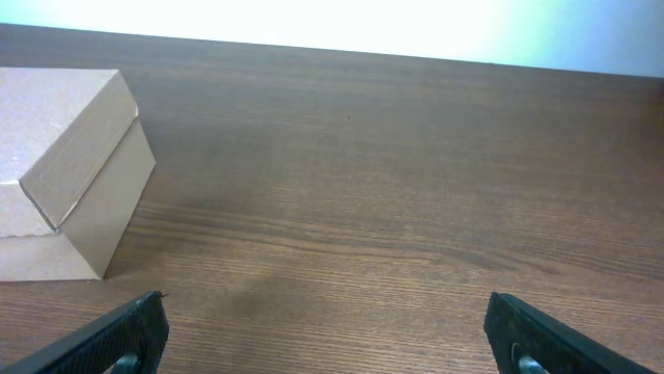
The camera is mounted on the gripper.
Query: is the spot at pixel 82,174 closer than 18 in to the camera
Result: yep
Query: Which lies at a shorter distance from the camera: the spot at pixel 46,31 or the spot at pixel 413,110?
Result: The closer one is the spot at pixel 413,110.
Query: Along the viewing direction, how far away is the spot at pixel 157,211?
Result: It's roughly 11.7 in from the lens.
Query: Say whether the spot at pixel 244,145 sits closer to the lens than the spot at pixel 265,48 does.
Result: yep
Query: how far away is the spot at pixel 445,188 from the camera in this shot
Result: Somewhere near 13.4 in.
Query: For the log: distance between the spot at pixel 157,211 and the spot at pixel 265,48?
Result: Roughly 14.9 in in a straight line.
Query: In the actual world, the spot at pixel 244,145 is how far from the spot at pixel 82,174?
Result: About 6.8 in apart.
